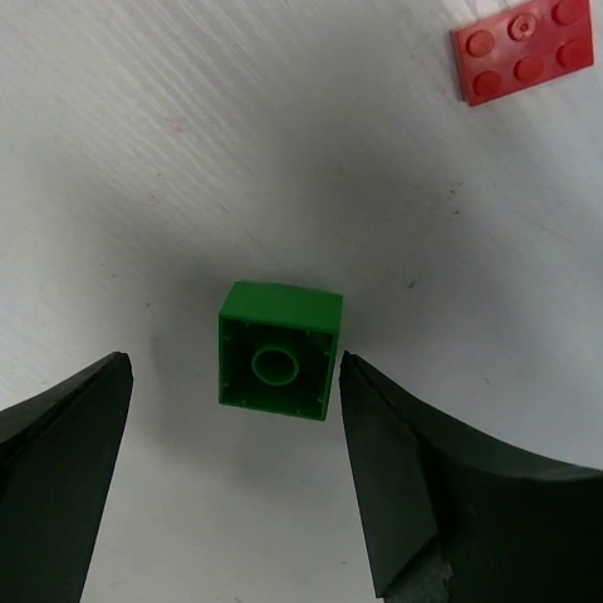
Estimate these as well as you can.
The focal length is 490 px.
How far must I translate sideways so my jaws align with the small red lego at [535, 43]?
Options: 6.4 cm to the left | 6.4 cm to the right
6.4 cm to the right

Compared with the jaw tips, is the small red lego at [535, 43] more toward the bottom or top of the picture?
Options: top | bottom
top

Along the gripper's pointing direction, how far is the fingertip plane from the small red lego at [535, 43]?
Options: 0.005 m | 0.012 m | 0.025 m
0.025 m

